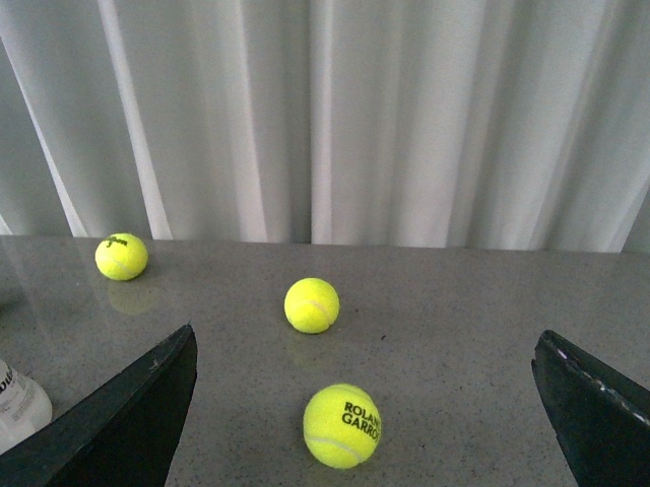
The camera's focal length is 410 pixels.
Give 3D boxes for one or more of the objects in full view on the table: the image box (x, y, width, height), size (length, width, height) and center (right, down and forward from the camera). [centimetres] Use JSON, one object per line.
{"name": "yellow tennis ball", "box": [304, 384, 78, 85], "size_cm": [6.2, 4.6, 6.9], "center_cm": [1.5, 16.5, 34.3]}

